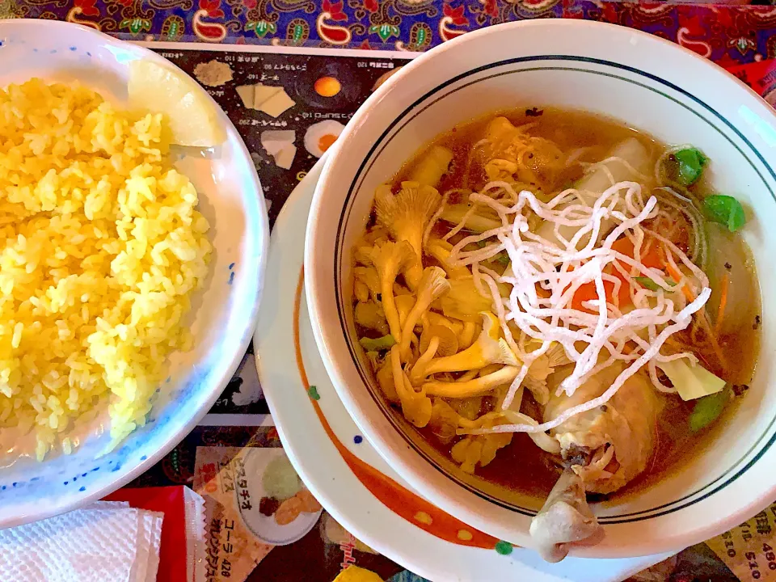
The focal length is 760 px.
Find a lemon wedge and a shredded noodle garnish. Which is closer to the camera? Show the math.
Lemon wedge: pixel (175, 103), depth ≈ 34.3 cm
Shredded noodle garnish: pixel (574, 269), depth ≈ 29.1 cm
Compare the depths: 29.1 < 34.3
Closer: shredded noodle garnish
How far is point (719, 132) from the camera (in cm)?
29.1
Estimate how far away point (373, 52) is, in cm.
37.4
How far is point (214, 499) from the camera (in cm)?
32.4
